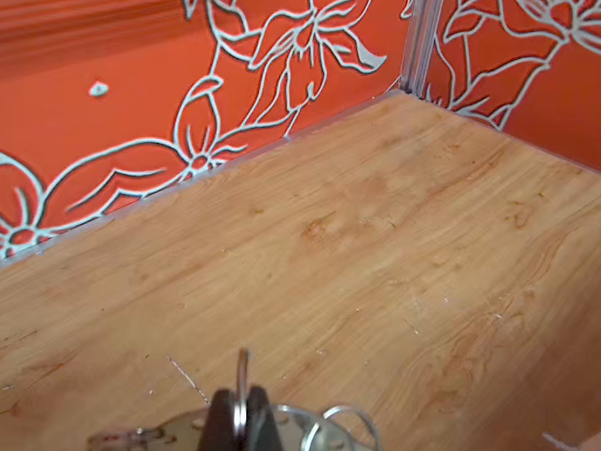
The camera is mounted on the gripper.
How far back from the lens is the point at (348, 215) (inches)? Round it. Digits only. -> 20
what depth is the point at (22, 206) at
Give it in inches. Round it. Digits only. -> 17
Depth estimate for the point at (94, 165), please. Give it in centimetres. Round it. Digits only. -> 47
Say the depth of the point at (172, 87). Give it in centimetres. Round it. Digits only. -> 49
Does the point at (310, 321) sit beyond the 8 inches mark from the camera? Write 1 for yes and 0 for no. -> 1
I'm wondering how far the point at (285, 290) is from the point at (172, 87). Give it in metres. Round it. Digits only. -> 0.26
